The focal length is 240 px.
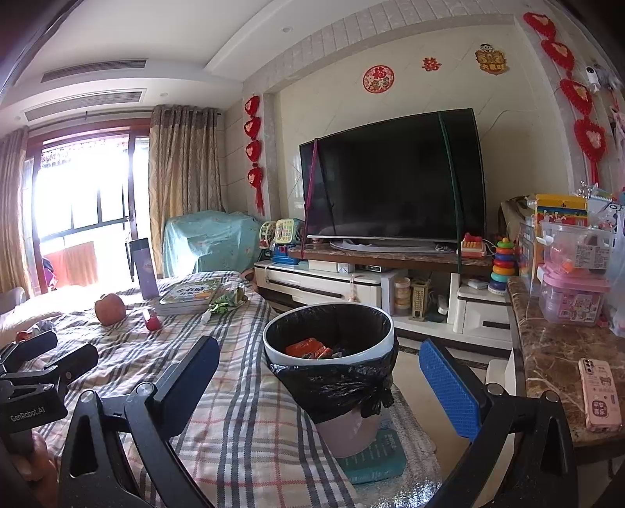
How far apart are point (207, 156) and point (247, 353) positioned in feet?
9.603

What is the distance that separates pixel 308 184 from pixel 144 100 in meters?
2.195

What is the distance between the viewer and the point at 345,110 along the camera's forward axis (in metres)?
1.507

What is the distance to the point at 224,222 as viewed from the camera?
209.6 centimetres

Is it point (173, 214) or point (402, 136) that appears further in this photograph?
point (173, 214)

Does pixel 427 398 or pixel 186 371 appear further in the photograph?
pixel 427 398

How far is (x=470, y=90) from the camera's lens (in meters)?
0.907

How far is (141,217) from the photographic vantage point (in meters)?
2.118

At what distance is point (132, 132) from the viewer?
183.7 cm

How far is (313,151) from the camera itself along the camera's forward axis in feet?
5.007

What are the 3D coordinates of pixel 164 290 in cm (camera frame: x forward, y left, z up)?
(69.2, 51.4, -7.4)

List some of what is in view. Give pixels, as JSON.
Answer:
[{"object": "trash bin", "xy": [270, 344]}]

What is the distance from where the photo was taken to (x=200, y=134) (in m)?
2.361

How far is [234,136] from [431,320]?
283.0cm

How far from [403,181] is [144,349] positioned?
131.4cm

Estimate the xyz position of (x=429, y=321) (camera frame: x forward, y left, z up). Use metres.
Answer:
(1.124, -0.578, -0.270)

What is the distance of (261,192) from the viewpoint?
7.090 feet

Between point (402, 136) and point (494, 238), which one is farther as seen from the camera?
point (402, 136)
